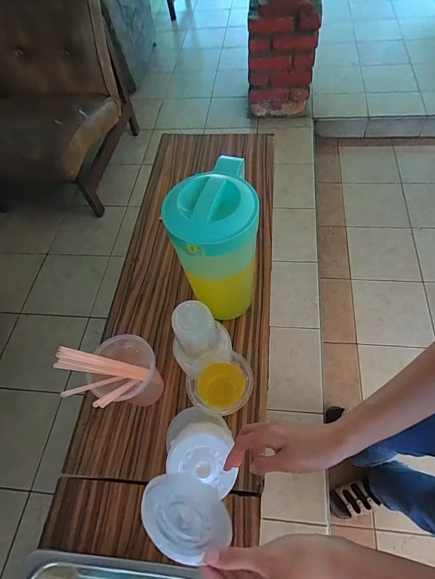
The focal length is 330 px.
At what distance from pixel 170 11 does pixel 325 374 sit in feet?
7.938

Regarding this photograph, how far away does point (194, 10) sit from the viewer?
7.400 ft

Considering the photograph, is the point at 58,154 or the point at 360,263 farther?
the point at 360,263

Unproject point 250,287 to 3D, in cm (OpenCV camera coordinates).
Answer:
(6.0, -0.3, 60.1)

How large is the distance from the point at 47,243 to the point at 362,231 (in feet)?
5.147

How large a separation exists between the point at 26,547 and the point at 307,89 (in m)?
2.131

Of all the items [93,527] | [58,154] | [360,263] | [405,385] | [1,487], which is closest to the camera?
[405,385]

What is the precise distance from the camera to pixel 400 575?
0.266 meters

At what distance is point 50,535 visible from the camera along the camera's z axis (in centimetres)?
45.3

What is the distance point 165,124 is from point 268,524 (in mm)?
1873

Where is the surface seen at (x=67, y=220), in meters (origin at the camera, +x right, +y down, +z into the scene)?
(-0.759, -0.346, 1.729)

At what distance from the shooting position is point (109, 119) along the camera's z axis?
1547 mm

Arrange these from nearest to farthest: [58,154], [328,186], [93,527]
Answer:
[93,527]
[58,154]
[328,186]

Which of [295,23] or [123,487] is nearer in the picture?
[123,487]

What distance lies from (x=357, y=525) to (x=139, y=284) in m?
0.956

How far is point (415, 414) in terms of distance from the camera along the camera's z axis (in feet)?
1.081

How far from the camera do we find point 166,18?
2.157 meters

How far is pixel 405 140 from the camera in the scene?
173.4cm

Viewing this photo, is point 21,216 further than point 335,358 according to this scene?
Yes

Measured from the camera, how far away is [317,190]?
5.295 feet

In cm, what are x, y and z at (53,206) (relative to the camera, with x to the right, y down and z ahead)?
(-80.9, -40.9, 169.3)

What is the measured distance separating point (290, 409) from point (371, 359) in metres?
0.397

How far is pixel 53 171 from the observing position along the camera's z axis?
131.4 cm
